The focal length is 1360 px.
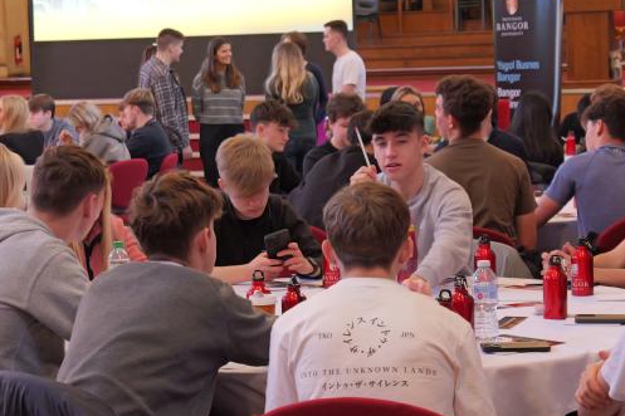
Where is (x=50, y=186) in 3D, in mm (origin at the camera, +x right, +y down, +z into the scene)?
(-684, -56, 3533)

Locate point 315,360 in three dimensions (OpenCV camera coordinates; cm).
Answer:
(1, 30, 271)

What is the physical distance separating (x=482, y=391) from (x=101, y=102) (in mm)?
12486

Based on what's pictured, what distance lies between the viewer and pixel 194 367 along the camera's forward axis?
2960 millimetres

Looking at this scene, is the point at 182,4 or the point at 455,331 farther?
the point at 182,4

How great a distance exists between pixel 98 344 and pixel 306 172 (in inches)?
165

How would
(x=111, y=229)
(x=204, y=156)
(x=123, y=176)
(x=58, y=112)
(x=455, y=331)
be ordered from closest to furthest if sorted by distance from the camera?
(x=455, y=331) → (x=111, y=229) → (x=123, y=176) → (x=204, y=156) → (x=58, y=112)

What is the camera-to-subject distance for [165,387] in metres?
2.91

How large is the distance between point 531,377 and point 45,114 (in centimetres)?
685

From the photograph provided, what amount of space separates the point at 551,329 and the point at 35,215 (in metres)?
1.39

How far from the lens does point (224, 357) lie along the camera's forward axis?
9.90 ft

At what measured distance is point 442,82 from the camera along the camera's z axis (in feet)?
18.6

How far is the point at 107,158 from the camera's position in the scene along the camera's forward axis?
871 cm

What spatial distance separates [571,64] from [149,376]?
37.2 ft

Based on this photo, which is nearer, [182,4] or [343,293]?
[343,293]

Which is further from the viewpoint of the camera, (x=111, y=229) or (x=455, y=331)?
(x=111, y=229)

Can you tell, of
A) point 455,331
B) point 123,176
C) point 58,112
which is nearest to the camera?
point 455,331

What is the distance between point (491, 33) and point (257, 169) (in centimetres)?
1265

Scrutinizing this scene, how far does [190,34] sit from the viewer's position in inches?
594

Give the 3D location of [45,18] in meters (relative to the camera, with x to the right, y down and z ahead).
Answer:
(-3.00, -2.14, 15.24)

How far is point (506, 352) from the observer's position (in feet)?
10.9

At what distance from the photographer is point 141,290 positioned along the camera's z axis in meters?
2.94

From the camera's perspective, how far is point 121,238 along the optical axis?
4.81 meters
